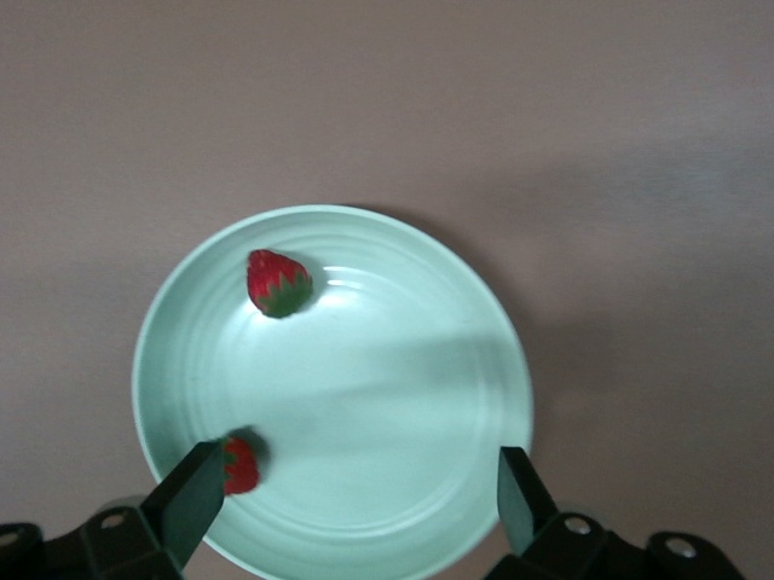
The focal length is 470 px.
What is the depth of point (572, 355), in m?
0.24
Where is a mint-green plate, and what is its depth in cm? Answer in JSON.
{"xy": [385, 395], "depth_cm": 24.6}
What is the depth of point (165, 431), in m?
0.25
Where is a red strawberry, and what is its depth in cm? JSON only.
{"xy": [278, 280], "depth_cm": 21.6}
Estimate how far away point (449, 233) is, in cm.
23.6
